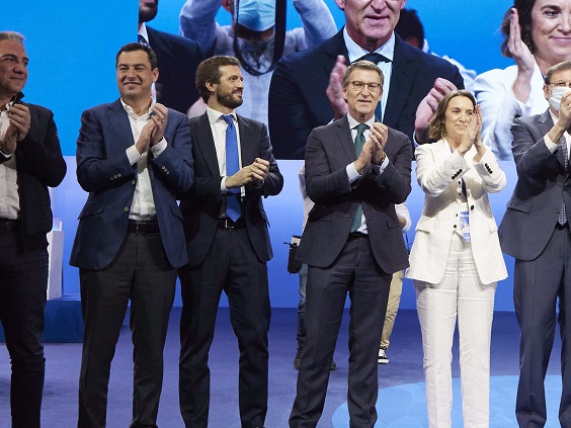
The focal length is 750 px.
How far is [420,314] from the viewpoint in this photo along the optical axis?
12.2 feet

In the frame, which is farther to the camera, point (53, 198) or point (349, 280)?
point (53, 198)

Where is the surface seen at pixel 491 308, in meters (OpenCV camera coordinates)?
(1.02, 0.46, 3.65)

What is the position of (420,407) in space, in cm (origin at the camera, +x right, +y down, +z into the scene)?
(82, 116, 453)

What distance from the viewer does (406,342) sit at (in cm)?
731

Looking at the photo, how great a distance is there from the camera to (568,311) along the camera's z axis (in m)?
3.65

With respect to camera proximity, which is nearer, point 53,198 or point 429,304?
point 429,304

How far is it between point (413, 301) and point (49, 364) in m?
4.65

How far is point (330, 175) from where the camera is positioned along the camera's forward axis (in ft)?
11.1

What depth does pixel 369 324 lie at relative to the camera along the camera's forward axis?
11.6 ft

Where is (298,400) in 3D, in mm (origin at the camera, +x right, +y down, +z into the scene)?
(66, 843, 3484)

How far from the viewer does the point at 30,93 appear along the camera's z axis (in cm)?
836

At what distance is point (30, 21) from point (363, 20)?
12.0 feet

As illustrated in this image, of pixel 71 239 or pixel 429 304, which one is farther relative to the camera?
pixel 71 239

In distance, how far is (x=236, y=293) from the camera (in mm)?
3519

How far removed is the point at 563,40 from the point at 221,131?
5.48 metres

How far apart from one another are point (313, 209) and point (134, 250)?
2.76ft

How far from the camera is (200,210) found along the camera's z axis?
350 cm

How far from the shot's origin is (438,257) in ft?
11.6

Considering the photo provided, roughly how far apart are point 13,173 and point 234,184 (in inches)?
35.9

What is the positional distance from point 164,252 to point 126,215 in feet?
0.76
